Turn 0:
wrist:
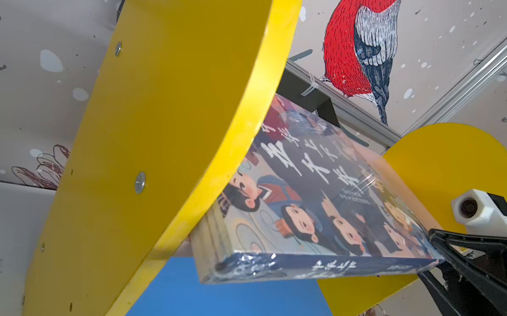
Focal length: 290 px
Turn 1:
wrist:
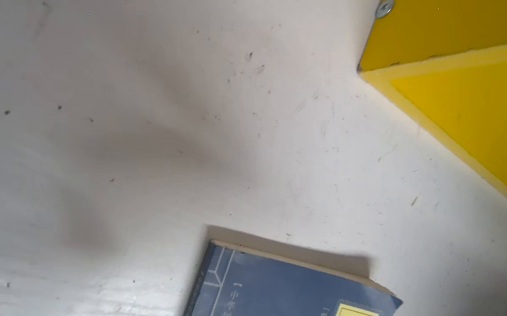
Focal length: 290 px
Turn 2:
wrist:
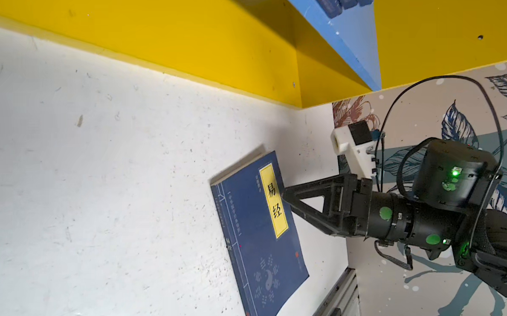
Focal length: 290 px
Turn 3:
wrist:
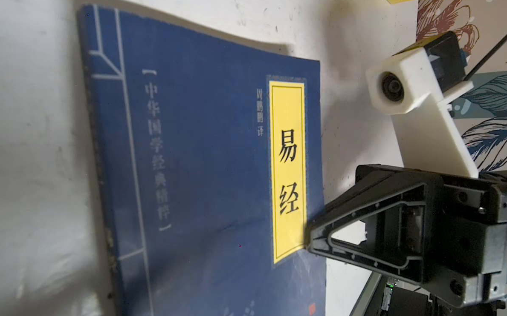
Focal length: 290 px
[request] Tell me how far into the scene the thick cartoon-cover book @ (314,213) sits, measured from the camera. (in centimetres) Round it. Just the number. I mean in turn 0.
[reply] 16
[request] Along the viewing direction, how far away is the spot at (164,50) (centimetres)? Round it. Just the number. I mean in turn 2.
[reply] 25
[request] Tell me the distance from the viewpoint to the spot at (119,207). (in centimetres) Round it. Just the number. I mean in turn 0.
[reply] 16
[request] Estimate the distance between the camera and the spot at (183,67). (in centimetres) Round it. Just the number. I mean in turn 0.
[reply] 13
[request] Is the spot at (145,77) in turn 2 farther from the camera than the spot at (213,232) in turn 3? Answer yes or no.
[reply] Yes
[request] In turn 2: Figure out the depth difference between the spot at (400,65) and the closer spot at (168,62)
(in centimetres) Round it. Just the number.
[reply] 21
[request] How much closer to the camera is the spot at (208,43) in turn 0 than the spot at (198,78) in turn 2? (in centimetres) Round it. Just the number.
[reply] 17
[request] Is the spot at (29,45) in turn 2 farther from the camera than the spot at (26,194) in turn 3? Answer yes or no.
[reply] Yes
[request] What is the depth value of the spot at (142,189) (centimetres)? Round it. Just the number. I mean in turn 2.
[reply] 22
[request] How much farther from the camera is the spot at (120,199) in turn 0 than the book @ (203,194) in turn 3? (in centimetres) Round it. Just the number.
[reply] 5
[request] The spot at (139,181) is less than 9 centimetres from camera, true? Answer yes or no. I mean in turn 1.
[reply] No
